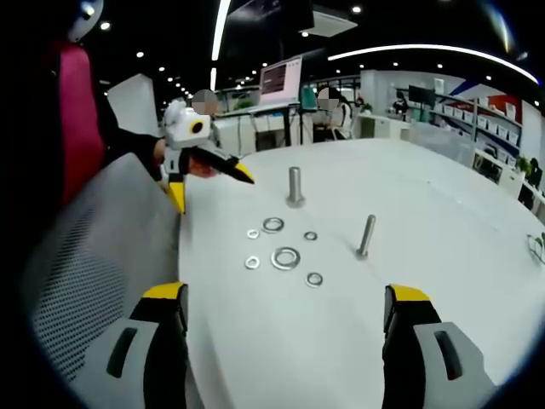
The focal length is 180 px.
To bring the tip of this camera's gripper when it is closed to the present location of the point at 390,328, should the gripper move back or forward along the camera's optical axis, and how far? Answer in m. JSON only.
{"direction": "back", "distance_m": 0.064}

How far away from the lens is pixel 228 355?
11.7 cm

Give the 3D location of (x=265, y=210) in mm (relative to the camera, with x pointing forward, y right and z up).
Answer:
(314, -24, -4)

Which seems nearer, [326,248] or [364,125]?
[326,248]

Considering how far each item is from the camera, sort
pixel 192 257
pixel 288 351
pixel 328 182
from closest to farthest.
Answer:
pixel 288 351
pixel 192 257
pixel 328 182

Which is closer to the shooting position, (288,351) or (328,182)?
(288,351)

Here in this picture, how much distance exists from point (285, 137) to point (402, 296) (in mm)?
998

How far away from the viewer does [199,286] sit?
0.18m

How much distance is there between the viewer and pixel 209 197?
0.38 meters

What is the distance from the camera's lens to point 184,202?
0.21 m

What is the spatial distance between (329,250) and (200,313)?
17.3cm

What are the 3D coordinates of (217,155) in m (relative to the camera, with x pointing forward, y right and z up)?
(0.299, -0.109, 0.094)

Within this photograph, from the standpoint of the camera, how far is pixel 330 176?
16.64 inches

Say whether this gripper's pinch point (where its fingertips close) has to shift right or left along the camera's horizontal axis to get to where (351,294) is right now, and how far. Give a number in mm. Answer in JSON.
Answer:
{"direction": "right", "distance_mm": 72}

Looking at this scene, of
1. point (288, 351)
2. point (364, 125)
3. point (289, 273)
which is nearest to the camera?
point (288, 351)

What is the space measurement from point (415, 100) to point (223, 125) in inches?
143.44

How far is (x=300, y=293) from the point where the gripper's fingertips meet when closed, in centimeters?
5.9

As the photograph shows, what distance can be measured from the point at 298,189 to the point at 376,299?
0.21 meters

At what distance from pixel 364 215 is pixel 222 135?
7.205 ft

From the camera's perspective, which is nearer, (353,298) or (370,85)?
(353,298)

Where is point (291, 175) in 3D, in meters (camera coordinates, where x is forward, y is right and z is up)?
(0.292, 0.020, 0.053)

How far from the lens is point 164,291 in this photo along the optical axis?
0.260 feet

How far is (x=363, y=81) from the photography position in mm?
3429

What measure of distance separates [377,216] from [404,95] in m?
4.63

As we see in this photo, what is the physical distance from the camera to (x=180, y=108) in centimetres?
20.3

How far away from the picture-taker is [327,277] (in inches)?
7.42

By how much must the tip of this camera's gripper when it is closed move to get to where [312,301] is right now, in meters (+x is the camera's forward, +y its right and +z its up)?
(0.039, 0.029, -0.032)
